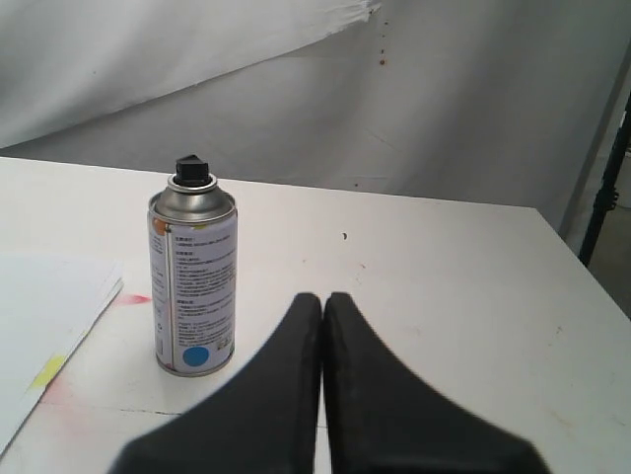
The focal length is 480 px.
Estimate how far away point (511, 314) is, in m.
0.484
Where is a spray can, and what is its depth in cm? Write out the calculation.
Pixel: (194, 281)
Endpoints: (192, 155), (192, 376)
Size in pixels = 376 - 155 = 221 px
True size ≈ 16.6 cm
Depth = focal length · true size / size in pixels = 480 · 16.6 / 221 = 36.1 cm
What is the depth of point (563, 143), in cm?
102.1
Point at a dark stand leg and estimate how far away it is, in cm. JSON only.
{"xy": [603, 189], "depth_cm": 102.7}
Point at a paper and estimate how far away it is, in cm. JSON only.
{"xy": [44, 320], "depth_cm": 40.3}
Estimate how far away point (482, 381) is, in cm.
39.7
